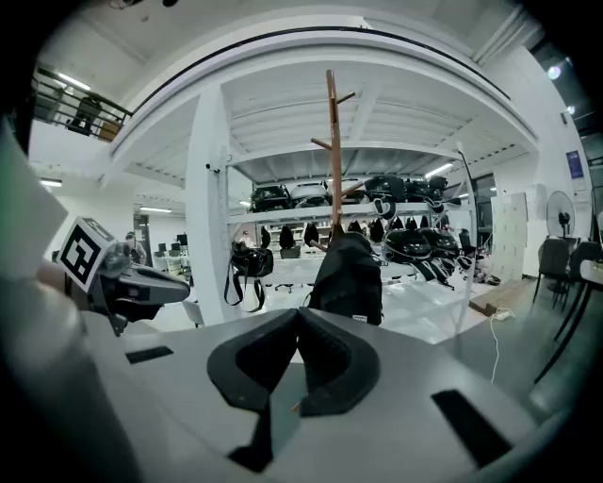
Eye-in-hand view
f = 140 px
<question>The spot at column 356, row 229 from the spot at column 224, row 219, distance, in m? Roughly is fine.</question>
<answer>My estimate is 1.21 meters.</answer>
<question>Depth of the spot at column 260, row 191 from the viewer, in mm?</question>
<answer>The spot at column 260, row 191 sits about 961 millimeters away.</answer>
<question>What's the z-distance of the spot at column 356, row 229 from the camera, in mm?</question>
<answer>Its depth is about 1417 millimeters.</answer>
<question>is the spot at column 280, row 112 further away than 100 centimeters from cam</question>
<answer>yes</answer>
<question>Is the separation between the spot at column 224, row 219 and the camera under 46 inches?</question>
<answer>yes</answer>
